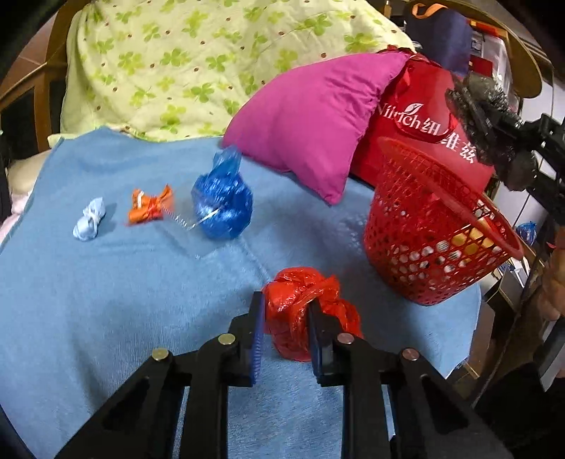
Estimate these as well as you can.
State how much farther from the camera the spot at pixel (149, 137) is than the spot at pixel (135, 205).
32 cm.
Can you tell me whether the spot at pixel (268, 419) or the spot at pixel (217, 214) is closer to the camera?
The spot at pixel (268, 419).
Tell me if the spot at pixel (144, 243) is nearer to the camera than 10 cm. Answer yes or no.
No.
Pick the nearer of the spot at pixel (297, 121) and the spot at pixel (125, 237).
The spot at pixel (125, 237).
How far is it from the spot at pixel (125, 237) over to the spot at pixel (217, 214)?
14 cm.
